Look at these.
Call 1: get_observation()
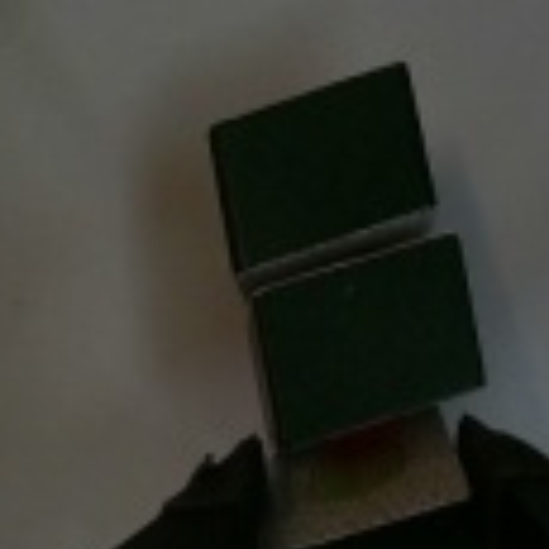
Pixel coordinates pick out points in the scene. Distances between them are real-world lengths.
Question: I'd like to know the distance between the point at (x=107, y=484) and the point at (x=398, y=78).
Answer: 98 millimetres

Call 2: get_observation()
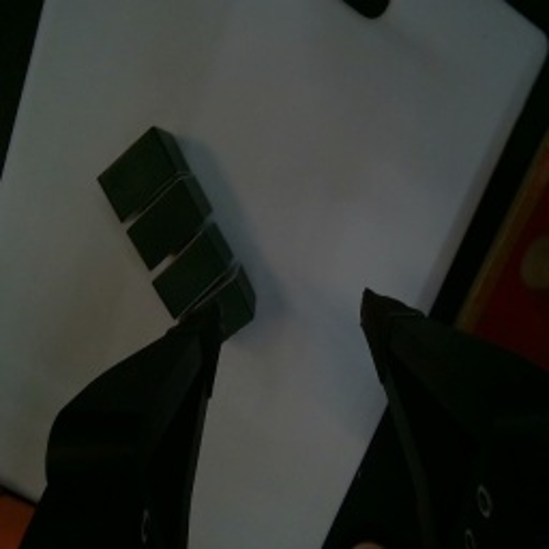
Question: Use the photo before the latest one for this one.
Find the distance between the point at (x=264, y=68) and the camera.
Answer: 162 millimetres

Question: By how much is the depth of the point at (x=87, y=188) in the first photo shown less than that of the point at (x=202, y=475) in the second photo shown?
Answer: 63 millimetres

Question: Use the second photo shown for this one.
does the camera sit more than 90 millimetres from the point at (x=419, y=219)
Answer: yes

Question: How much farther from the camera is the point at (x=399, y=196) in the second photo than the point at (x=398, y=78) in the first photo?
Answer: 69 millimetres

